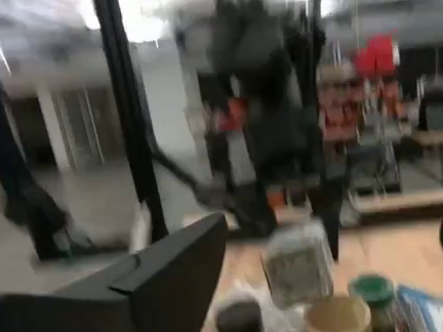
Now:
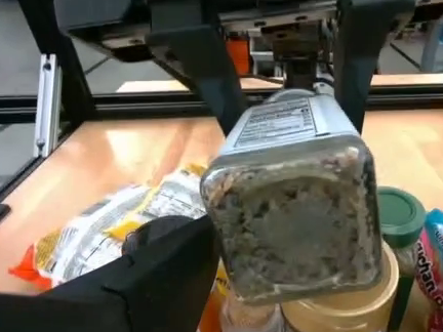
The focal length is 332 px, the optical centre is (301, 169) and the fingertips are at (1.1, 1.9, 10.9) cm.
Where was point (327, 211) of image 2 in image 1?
[306, 264]
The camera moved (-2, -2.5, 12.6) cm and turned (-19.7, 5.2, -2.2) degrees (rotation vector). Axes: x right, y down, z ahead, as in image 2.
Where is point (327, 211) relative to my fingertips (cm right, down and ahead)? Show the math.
Same point in image 1: (306, 264)
Lens distortion: small
Without the rotation = (306, 264) rotated by (19.7, -5.2, 2.2) degrees = (275, 147)
Disparity in y = 147 - 211 = -64 px
Pixels from centre = 147 - 169 = -22 px
Depth = (focal length · move down - pixels from centre · move ahead) / disparity = (332 · (-2.5) - (-22) · 12.6) / (-64) = (-830 - (-277.2)) / (-64) = -552.8 / (-64) = 8.6 cm
Right of the camera = (x - centre x) · depth / focal length = (327 - 301) · 8.6 / 332 = 0.7 cm
Down from the camera = (y - centre y) · depth / focal length = (211 - 169) · 8.6 / 332 = 1.1 cm
From the fingertips = (right, down, depth) - fingertips = (0.7, 1.1, 8.6) - (1.1, 1.9, 10.9) = (-0.4, -0.8, -2.3) cm
Is that point where the fingertips would close? maybe
